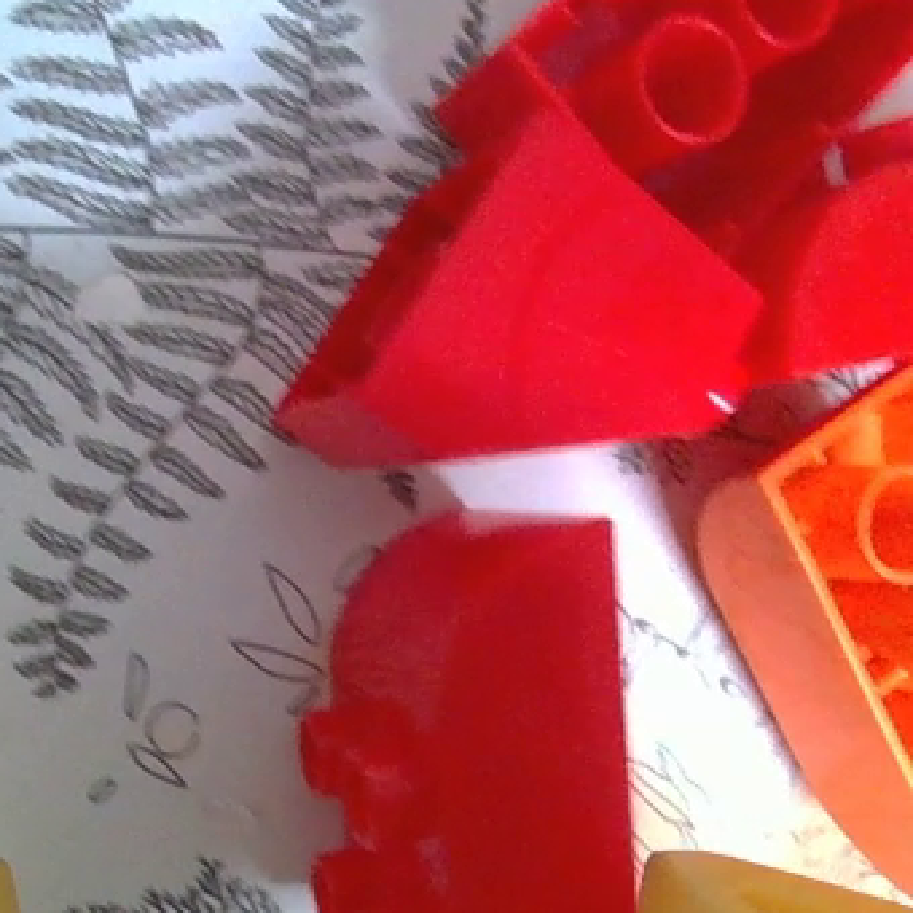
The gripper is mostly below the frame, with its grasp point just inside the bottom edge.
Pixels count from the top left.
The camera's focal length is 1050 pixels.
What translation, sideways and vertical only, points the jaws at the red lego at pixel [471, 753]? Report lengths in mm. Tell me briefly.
Approximately 12 mm right and 14 mm up.
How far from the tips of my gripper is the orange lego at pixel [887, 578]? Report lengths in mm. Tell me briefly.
71 mm away.
